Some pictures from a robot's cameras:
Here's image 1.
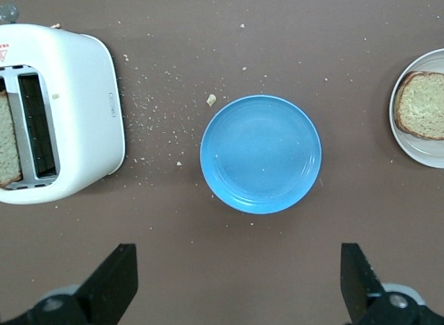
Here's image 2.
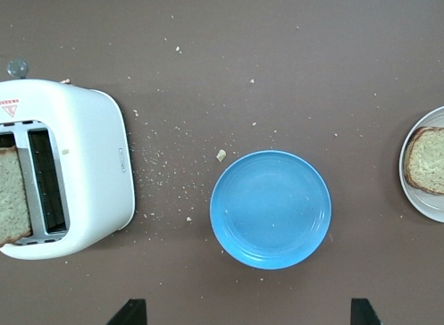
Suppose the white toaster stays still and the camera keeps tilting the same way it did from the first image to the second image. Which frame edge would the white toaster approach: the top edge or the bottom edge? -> The bottom edge
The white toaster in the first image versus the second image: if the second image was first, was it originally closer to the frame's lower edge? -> Yes
